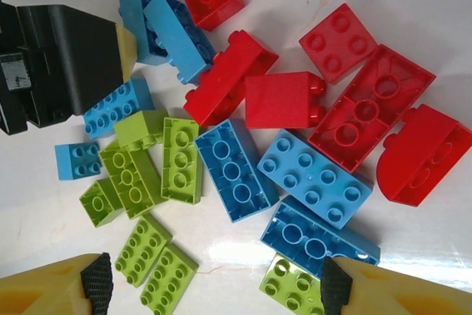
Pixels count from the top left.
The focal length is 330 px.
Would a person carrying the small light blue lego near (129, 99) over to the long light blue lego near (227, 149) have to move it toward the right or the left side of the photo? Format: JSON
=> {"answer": "right"}
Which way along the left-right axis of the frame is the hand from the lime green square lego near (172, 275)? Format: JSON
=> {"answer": "right"}
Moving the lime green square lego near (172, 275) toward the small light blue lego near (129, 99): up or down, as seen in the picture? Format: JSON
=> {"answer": "up"}
